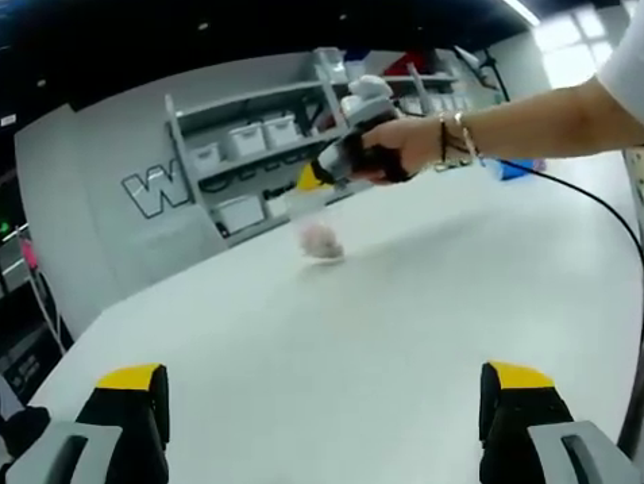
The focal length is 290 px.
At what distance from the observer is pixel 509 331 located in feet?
0.502

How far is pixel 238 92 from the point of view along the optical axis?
2825 mm

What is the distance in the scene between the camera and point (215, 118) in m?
2.341

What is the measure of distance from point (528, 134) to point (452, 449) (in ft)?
0.985

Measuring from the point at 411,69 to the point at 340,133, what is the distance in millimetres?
1506

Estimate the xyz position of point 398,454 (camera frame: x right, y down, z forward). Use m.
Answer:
(0.037, 0.103, 0.107)

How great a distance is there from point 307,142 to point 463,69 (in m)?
3.905

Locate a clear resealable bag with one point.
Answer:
[320,235]

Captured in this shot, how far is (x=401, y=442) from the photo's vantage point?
113 millimetres

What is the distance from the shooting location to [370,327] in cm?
23.4

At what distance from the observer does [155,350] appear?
13.27 inches

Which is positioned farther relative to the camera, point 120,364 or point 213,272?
point 213,272

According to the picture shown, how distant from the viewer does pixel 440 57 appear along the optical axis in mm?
3775

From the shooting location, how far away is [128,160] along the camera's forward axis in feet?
7.420

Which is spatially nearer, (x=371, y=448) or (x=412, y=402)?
(x=371, y=448)

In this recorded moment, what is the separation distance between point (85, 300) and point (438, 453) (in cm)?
278.8

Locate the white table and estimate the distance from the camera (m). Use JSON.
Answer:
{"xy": [344, 338], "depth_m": 0.233}

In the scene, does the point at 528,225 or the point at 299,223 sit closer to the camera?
the point at 528,225

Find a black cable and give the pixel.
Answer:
(625,222)

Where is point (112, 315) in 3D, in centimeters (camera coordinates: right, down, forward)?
(-67.1, 23.5, 71.6)
